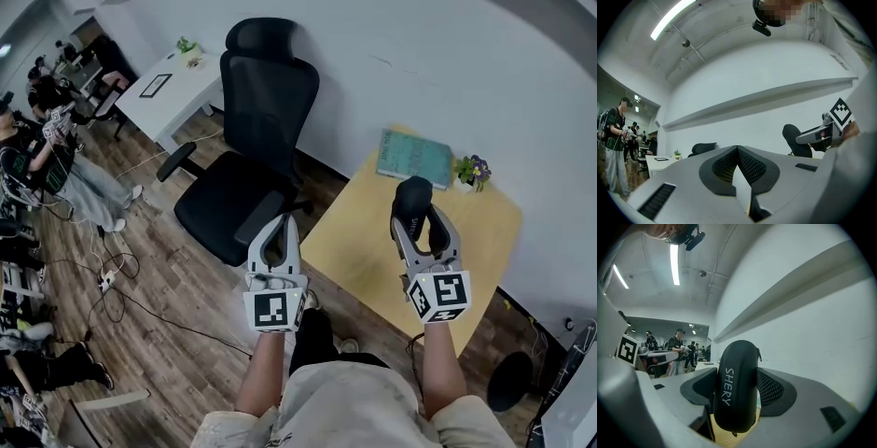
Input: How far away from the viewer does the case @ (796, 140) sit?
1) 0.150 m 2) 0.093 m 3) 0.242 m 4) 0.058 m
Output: 1
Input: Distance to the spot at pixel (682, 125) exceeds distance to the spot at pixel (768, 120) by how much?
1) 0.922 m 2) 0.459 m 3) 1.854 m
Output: 2
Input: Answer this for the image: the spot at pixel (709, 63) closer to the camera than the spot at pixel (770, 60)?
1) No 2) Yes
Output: 1
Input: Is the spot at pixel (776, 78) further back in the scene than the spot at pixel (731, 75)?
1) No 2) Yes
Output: 1
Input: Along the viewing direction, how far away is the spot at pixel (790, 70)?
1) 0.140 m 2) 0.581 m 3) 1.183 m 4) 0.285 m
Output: 2
